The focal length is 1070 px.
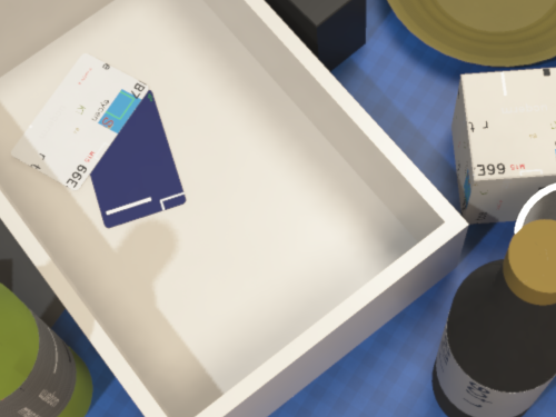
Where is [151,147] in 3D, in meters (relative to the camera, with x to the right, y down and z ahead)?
(-0.081, -0.039, 0.692)

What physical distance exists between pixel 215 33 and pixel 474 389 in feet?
1.037

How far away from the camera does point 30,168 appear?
2.276ft

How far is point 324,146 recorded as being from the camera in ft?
2.246

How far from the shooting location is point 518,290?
0.418m

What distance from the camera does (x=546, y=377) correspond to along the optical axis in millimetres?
491

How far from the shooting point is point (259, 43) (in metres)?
0.678

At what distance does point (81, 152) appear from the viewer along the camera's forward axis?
2.275 feet

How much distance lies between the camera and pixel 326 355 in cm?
60.4

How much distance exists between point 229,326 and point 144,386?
95 mm

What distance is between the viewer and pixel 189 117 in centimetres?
69.9

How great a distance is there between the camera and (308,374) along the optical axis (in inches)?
24.08

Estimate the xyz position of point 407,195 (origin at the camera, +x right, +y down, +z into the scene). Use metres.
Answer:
(0.074, -0.008, 0.613)

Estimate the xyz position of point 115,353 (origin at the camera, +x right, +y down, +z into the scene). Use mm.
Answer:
(-87, 77, 571)

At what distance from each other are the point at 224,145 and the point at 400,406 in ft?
0.658
